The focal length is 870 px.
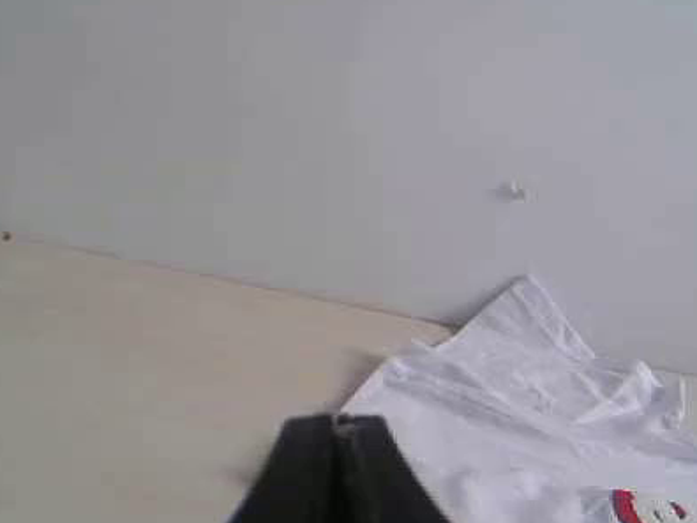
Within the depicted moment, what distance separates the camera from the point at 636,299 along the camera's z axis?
0.718 meters

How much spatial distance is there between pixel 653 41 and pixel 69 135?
0.437 metres

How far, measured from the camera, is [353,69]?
0.638 m

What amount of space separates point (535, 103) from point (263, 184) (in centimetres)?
21.5

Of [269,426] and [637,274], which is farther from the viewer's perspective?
[637,274]

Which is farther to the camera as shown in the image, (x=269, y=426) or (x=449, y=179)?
(x=449, y=179)

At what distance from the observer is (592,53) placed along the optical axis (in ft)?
2.078

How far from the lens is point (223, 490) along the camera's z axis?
46.6 centimetres

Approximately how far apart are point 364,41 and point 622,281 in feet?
0.937

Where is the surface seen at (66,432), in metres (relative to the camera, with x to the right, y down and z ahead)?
(-0.157, 0.095, 0.482)

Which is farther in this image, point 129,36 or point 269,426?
point 129,36

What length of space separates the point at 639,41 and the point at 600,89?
4.1cm

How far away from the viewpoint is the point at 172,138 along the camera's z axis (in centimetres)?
66.1

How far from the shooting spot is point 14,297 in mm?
608

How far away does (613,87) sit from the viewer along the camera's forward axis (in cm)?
64.4

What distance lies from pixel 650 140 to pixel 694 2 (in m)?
0.101

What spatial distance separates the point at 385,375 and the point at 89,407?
21.0 cm

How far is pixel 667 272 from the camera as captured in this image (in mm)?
708

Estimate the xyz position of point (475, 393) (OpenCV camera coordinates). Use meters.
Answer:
(0.090, 0.093, 0.622)

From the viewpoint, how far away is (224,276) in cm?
71.2

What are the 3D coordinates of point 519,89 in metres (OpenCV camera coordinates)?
(0.126, -0.127, 0.645)
